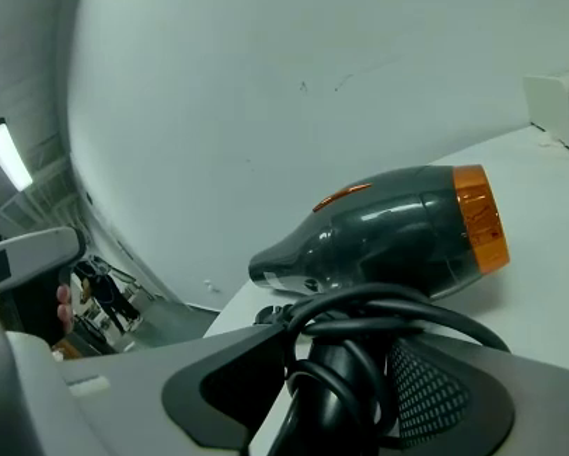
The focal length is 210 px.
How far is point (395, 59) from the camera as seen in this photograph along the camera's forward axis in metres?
0.250

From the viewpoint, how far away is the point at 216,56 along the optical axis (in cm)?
41.5

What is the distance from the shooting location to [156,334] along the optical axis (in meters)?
2.350

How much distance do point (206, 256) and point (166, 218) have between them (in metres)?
0.303

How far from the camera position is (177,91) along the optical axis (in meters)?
0.545

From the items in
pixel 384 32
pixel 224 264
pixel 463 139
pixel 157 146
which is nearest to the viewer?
pixel 384 32

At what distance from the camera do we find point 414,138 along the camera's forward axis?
308 mm

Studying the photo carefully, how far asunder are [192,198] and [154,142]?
0.870 ft

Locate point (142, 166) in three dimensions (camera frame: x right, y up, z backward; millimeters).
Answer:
(-685, 280, -933)

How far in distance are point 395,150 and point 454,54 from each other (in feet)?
0.644

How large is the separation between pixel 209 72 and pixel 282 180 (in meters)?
0.330

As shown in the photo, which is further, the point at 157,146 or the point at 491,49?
the point at 157,146

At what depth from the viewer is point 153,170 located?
888mm

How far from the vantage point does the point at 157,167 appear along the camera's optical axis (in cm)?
85.3

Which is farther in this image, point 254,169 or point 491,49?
point 254,169

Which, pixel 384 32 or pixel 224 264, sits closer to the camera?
pixel 384 32

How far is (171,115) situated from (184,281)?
4.770 feet

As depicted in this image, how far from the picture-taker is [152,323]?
271.6cm

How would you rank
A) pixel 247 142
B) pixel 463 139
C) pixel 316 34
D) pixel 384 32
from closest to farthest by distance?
pixel 384 32, pixel 463 139, pixel 316 34, pixel 247 142

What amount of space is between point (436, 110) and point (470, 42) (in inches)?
4.91

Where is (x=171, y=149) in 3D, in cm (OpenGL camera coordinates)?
(-41.3, 27.3, -72.0)

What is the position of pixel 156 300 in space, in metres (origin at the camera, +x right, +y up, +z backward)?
(-2.196, -1.208, -3.374)

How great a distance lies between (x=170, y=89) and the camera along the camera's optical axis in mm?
553
